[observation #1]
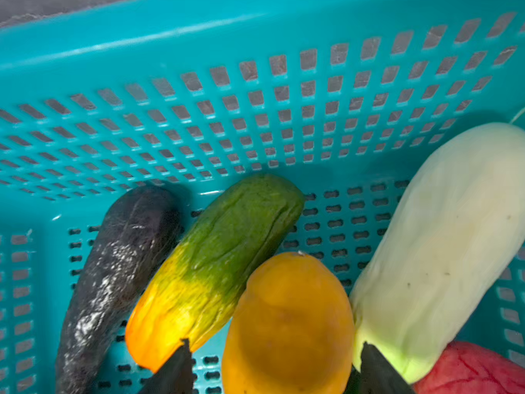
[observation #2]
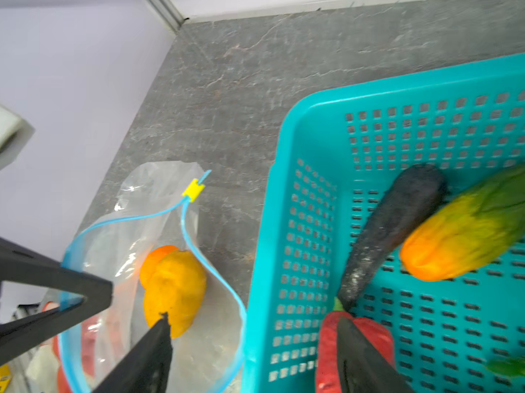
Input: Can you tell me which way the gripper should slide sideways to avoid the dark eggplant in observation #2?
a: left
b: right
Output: a
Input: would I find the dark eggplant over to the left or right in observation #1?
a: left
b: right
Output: a
